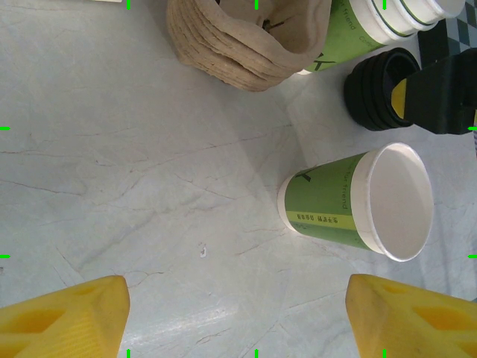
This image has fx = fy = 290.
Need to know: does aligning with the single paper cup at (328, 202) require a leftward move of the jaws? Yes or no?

No.

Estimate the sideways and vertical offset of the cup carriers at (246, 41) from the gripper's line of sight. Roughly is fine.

7 millimetres to the right / 70 millimetres up.

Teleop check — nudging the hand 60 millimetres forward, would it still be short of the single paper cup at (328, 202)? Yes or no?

Yes.

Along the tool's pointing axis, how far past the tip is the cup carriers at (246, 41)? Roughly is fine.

132 millimetres.

